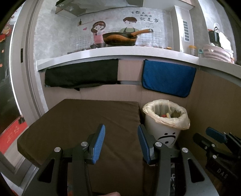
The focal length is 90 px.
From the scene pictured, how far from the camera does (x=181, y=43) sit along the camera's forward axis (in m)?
0.664

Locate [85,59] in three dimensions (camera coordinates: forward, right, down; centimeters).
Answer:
(53.4, -23.6, -28.1)

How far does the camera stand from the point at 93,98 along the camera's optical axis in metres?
0.648

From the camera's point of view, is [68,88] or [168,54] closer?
[168,54]

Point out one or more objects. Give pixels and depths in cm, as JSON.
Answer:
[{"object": "brown-covered desk", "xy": [75, 120], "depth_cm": 41.3}]

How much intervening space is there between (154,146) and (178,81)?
578 mm

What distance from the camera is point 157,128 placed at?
398 mm

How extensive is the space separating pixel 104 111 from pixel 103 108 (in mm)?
37

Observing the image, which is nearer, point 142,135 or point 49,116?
point 142,135

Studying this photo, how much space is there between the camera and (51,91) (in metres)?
0.685

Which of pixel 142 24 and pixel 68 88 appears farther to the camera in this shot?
pixel 142 24

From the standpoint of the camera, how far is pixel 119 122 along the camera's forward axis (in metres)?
0.416

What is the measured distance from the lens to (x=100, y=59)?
0.534m

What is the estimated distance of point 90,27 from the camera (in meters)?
0.863

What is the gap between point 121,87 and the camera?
0.590 m

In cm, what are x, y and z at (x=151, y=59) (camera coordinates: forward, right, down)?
(49.0, 18.4, -25.3)

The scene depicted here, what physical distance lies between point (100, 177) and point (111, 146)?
11.9 cm

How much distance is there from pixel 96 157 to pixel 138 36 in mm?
1164
